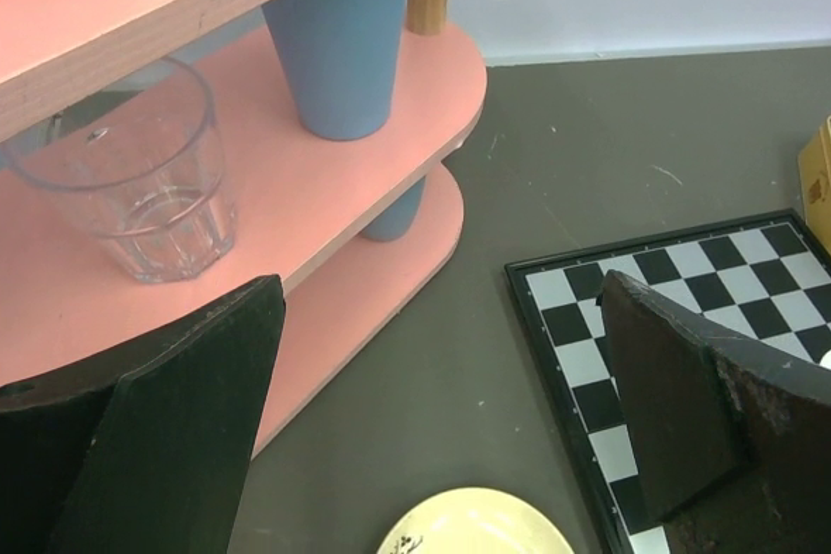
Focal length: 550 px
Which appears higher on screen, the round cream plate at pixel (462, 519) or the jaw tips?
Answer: the jaw tips
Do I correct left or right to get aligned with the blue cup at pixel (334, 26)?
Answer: left
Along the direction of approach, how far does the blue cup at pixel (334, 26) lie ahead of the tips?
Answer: about 0.165 meters
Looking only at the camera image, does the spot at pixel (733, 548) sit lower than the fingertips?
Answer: yes
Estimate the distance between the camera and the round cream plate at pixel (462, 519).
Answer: about 0.388 meters
